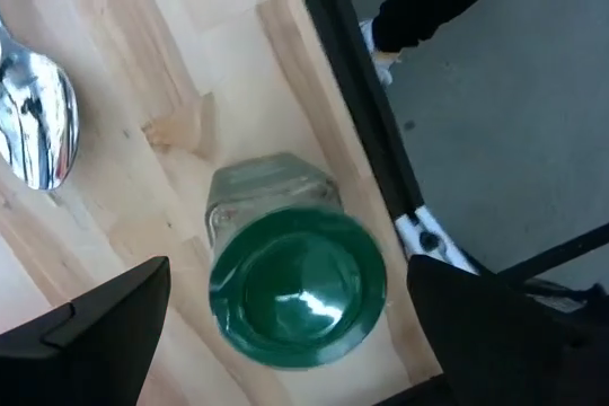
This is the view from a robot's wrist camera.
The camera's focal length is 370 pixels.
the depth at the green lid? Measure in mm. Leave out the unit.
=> 86
